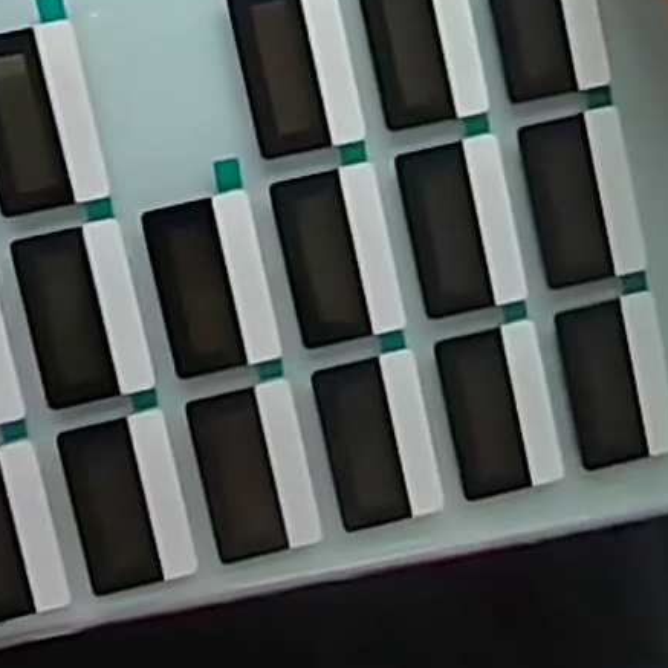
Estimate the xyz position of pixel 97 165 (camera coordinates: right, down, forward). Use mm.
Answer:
(-73, -52, 339)

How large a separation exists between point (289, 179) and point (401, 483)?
0.346 ft

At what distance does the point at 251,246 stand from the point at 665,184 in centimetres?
13.8

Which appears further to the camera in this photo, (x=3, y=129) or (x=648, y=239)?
(x=648, y=239)

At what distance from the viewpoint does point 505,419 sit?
0.372 m

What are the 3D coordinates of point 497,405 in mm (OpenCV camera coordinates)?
(53, 23, 372)

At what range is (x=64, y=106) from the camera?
333 millimetres

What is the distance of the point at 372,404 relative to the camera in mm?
366

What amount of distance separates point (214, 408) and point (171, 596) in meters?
0.065

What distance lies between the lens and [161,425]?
35.3cm

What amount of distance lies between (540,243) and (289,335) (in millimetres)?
87

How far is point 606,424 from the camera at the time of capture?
0.379m

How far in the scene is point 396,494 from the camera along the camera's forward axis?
1.217 feet

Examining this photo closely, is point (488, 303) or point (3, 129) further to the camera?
point (488, 303)

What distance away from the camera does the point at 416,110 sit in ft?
1.158

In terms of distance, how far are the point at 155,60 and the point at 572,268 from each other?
0.150m

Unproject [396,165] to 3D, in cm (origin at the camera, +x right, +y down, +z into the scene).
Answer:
(2.0, -5.3, 35.5)

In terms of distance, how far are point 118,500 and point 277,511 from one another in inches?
2.00

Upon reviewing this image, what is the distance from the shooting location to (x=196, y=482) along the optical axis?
35.9 centimetres

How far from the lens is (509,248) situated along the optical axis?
0.364m
